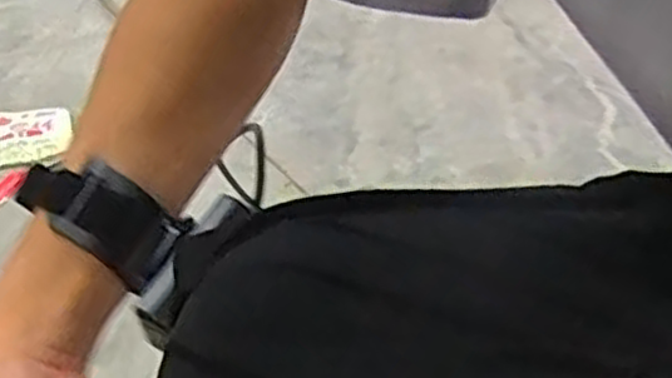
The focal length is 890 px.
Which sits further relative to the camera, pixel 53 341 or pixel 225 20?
pixel 225 20

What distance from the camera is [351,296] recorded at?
295 millimetres

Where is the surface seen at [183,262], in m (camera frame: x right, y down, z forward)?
(-0.060, 0.029, 0.342)

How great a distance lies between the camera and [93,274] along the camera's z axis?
1.206 ft

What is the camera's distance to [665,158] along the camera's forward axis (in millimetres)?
805

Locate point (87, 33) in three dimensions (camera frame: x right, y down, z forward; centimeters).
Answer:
(-30.8, -19.4, 106.4)

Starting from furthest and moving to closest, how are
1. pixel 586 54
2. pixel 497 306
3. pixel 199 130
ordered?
pixel 586 54, pixel 199 130, pixel 497 306

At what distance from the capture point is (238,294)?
0.304m

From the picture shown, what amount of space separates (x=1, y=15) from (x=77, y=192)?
85.5 cm

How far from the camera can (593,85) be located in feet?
3.196

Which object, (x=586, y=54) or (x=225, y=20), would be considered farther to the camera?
(x=586, y=54)

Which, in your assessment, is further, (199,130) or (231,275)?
(199,130)

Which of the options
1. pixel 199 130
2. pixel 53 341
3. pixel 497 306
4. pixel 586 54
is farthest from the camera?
pixel 586 54

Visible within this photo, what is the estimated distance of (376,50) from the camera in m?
1.036

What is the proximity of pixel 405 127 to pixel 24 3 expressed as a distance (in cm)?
59.9

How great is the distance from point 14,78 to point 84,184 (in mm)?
654

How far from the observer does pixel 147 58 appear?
1.270 feet

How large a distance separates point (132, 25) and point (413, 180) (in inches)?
16.13

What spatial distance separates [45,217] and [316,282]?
0.138 metres

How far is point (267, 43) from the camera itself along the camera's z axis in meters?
0.412

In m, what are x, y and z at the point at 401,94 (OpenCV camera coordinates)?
(0.067, -0.100, 0.944)

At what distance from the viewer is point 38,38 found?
3.422 feet

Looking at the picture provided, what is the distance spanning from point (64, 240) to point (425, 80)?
645mm
